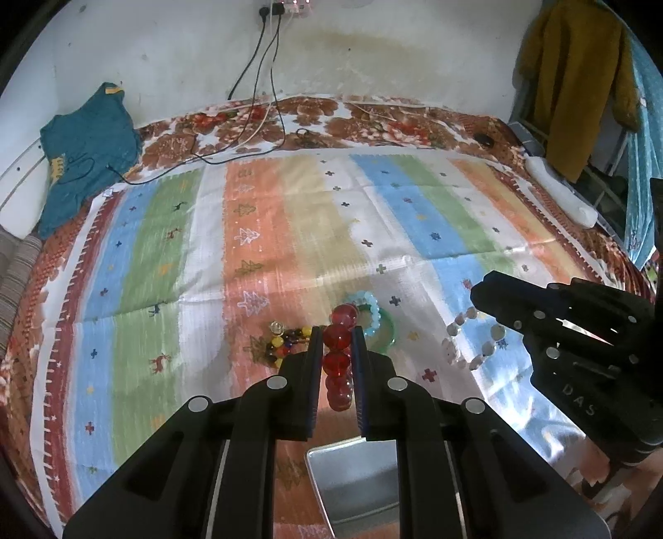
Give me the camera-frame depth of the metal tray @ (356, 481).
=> about 196 mm
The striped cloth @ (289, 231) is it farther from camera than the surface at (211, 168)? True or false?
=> false
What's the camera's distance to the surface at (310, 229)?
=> about 424 mm
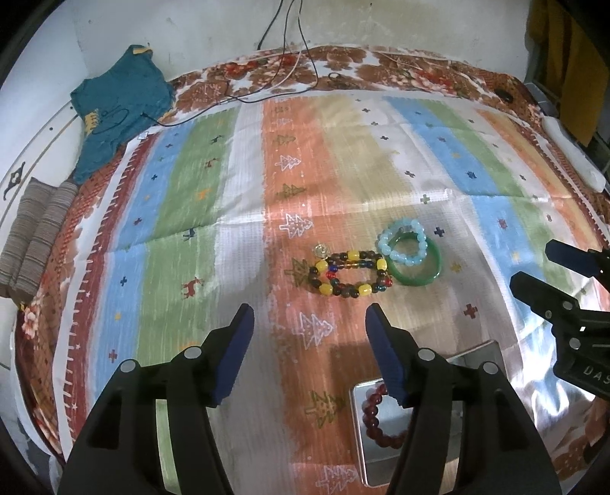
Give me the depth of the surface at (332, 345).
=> about 221 mm
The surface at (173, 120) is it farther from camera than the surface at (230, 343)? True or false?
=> true
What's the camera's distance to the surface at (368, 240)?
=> about 286 mm
